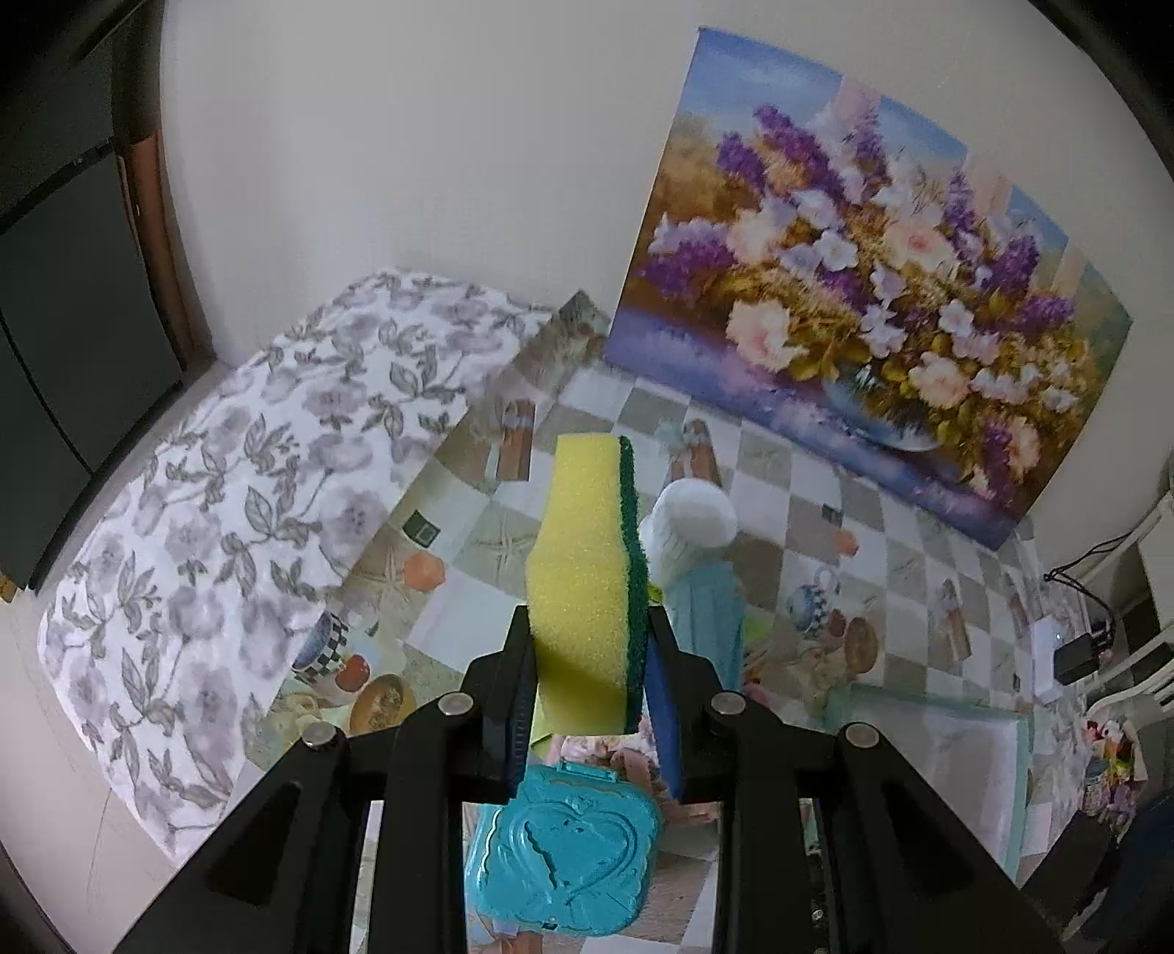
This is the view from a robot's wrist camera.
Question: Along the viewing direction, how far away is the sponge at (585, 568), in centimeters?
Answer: The depth is 10.2cm.

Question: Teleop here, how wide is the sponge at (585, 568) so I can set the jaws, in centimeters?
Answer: About 2.8cm.

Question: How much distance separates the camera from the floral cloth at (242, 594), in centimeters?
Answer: That's 26.7cm.

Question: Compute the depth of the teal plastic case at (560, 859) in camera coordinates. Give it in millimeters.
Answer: It's 148mm away.

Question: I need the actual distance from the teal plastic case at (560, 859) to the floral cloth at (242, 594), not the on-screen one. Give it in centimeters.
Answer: Close to 29.1cm.

